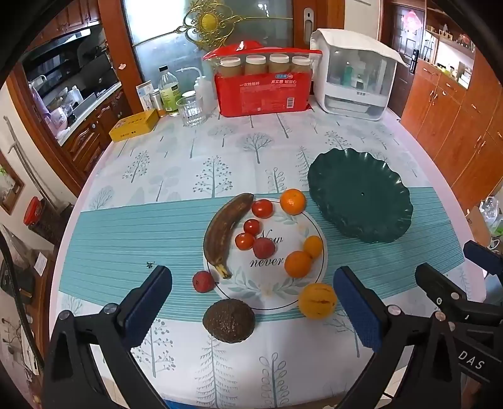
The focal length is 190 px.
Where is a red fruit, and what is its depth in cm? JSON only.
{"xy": [203, 282], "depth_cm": 25.8}
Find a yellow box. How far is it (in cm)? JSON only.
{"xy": [134, 126], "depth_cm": 52.7}
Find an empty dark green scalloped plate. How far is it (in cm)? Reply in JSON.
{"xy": [362, 195], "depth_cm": 34.4}
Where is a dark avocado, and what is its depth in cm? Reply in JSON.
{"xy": [229, 320], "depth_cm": 19.7}
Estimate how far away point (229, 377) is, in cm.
19.8
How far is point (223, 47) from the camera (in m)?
0.377
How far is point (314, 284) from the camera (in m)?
0.234
